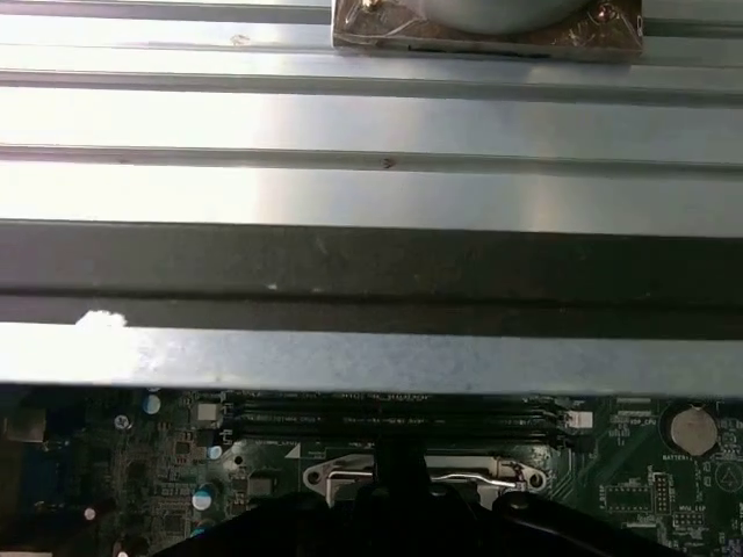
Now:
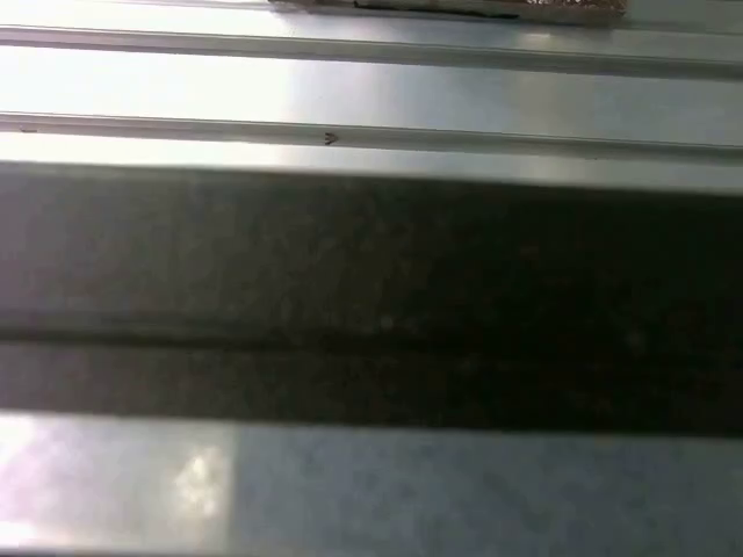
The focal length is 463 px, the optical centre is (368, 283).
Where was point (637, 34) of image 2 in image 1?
[652, 68]
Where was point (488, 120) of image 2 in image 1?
[525, 146]
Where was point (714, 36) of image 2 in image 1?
[719, 69]
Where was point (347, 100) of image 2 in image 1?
[402, 130]
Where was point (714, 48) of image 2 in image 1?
[719, 80]
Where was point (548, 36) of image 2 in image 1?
[575, 72]
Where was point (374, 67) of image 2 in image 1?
[424, 102]
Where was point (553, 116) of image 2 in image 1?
[581, 142]
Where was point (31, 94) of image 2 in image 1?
[129, 130]
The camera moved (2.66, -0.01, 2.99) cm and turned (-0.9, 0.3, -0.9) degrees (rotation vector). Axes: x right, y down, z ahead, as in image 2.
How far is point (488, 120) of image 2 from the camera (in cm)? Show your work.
Match in image 1: (525, 146)
Lens distortion: small
Without the rotation = (525, 146) rotated by (0.9, -0.3, 0.9) degrees = (525, 141)
Disparity in x = 525 - 488 = 37 px
Pixels from centre = 525 - 368 = 157 px
Depth = (focal length · move right - pixels from centre · move ahead) / disparity = (463 · 2.66 - 157 · 2.99) / 37 = (1231.58 - 469.43) / 37 = 762.15 / 37 = 20.6 cm
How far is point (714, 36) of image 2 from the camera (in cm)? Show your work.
Match in image 1: (719, 69)
Lens distortion: small
Without the rotation = (719, 69) rotated by (0.9, -0.3, 0.9) degrees = (721, 67)
Disparity in y = 67 - 36 = 31 px
Pixels from centre = 67 - 283 = -216 px
Depth = (focal length · move down - pixels from centre · move ahead) / disparity = (463 · (-0.01) - (-216) · 2.99) / 31 = (-4.63 - (-645.84)) / 31 = 641.21 / 31 = 20.7 cm
